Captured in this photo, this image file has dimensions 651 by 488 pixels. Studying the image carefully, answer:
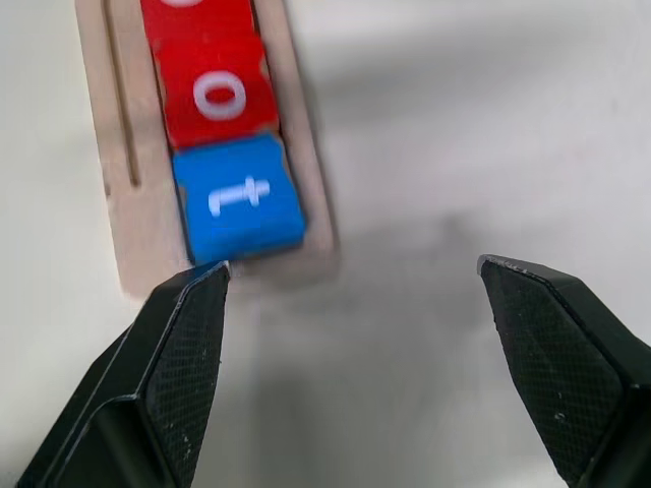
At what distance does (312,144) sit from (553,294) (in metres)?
0.081

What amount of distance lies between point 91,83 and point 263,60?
0.177ft

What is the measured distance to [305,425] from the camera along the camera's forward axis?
4.66 inches

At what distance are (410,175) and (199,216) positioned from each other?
0.071 metres

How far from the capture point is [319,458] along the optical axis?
0.117 m

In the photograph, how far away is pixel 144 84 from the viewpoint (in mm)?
119

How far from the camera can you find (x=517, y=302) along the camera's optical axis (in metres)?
0.086

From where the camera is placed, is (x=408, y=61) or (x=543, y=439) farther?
(x=408, y=61)

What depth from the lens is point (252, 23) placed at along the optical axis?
0.400 ft

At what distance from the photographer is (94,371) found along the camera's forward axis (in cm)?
6.0

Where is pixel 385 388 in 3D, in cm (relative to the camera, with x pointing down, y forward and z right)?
(4.5, 12.3, 2.0)

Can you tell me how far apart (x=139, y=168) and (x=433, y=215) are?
0.308ft

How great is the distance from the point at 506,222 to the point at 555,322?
7.4 centimetres

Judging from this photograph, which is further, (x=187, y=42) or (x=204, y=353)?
(x=187, y=42)

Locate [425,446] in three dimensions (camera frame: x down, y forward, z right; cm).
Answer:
(6.1, 12.0, 3.2)

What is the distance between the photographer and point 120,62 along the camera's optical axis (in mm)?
121

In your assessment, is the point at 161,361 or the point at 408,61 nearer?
the point at 161,361

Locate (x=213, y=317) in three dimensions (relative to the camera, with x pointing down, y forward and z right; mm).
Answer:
(16, 87, -24)

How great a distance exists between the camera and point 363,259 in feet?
0.423

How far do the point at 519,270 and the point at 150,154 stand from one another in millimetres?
102

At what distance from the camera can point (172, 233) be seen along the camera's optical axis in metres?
0.112
